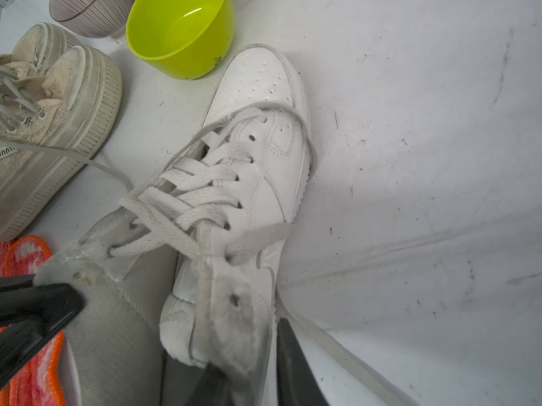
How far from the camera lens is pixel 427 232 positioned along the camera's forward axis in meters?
0.159

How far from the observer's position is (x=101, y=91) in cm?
24.8

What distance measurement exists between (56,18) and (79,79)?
116 mm

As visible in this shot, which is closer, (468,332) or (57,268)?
(57,268)

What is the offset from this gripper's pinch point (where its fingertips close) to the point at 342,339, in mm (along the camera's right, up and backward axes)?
(53, -35, -61)

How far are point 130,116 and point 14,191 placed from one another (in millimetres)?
145

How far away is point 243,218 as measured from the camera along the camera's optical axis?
111 millimetres

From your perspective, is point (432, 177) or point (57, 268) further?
point (432, 177)

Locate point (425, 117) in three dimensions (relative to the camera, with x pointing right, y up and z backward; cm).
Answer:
(11.5, 5.9, -17.8)

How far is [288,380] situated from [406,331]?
119mm

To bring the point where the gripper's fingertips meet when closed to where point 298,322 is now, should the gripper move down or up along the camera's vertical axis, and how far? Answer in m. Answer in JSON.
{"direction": "down", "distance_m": 0.030}

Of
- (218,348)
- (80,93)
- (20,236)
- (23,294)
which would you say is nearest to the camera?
(218,348)

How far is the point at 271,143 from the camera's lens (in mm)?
142

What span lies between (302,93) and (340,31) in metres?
0.091

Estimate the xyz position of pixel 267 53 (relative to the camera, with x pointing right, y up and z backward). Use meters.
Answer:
(-0.003, 0.111, -0.182)

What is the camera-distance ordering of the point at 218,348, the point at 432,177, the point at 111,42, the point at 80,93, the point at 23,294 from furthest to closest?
the point at 111,42 > the point at 80,93 > the point at 432,177 > the point at 23,294 > the point at 218,348

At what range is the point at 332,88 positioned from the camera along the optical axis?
20.5 centimetres

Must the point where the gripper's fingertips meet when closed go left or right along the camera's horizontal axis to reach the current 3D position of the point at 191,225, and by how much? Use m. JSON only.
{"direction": "left", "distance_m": 0.030}

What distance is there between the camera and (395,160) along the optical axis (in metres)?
0.176

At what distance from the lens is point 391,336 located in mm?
150

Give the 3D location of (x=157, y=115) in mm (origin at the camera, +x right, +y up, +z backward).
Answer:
(-133, 95, -257)

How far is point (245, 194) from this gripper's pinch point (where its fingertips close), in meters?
0.060

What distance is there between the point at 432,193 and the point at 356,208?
1.94 inches

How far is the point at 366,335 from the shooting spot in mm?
153

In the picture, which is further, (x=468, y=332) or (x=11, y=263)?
(x=11, y=263)

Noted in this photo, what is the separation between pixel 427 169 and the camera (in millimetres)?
169

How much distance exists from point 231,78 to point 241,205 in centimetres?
11.6
